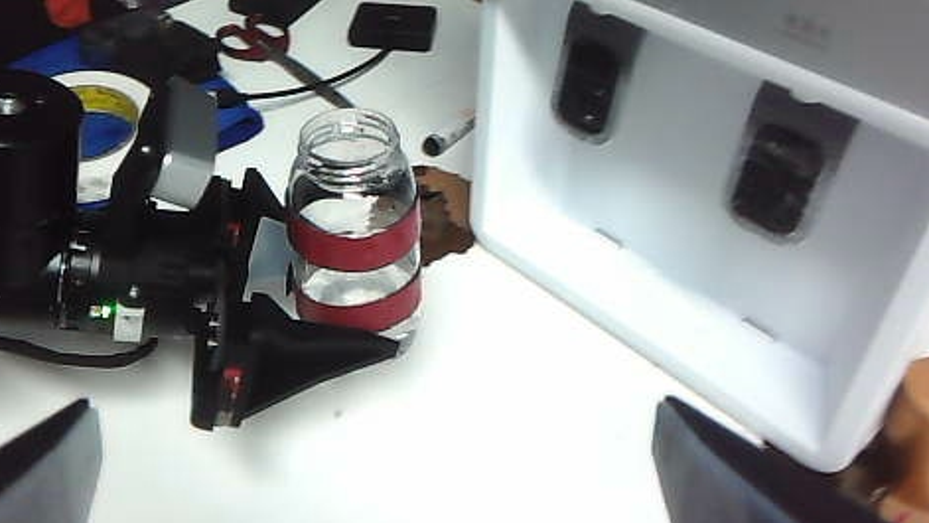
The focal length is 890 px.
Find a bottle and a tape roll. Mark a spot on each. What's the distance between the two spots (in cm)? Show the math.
Bottle: at (354, 212), depth ≈ 39.7 cm
Tape roll: at (113, 97), depth ≈ 69.1 cm
Gap across the image ≈ 20.3 cm
Depth gap = 69.1 - 39.7 = 29.4 cm
Straight-line distance = √(gap across the image² + depth gap²) = √(20.3² + 29.4²) = 35.7 cm
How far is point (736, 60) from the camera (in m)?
0.375
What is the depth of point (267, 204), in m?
0.466
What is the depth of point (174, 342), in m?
0.552
